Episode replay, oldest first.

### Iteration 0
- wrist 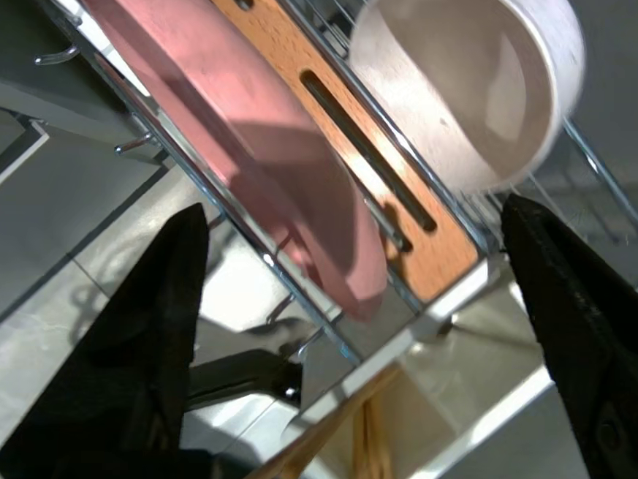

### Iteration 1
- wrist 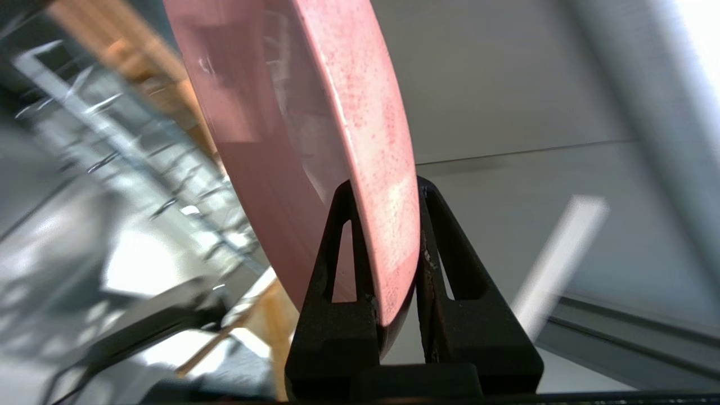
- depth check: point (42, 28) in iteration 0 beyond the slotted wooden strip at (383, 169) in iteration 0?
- Yep

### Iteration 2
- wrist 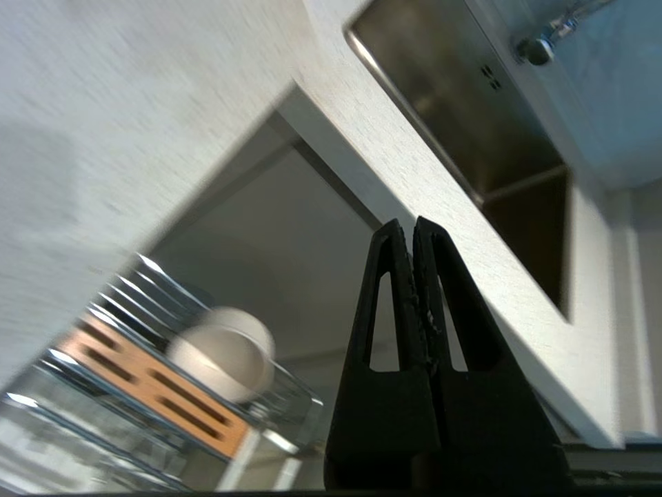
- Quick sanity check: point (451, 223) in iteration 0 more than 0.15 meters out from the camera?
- Yep

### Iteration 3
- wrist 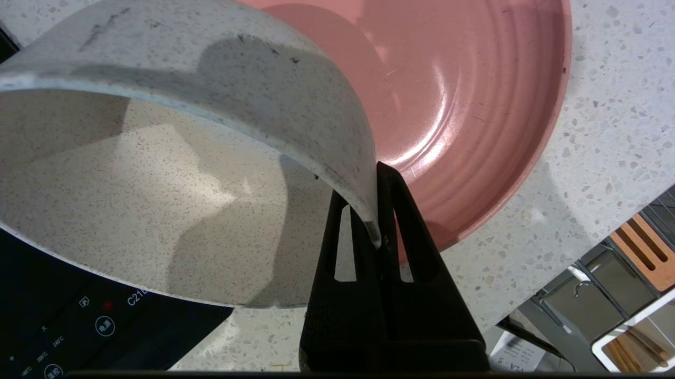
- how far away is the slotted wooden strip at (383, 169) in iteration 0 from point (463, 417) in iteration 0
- Going straight from point (463, 417) in iteration 0 to the slotted wooden strip at (383, 169) in iteration 0 covers 0.152 meters.
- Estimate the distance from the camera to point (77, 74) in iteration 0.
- Judging by eye, point (77, 74) in iteration 0 is 0.434 meters from the camera.
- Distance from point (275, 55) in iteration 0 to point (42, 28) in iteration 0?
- The distance of point (42, 28) in iteration 0 from point (275, 55) in iteration 0 is about 0.241 meters.
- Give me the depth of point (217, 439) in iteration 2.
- Point (217, 439) in iteration 2 sits 0.543 meters from the camera.
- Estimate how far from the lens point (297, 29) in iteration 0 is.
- The distance between the lens and point (297, 29) in iteration 0 is 0.255 meters.
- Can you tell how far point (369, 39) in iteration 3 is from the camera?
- Point (369, 39) in iteration 3 sits 0.183 meters from the camera.
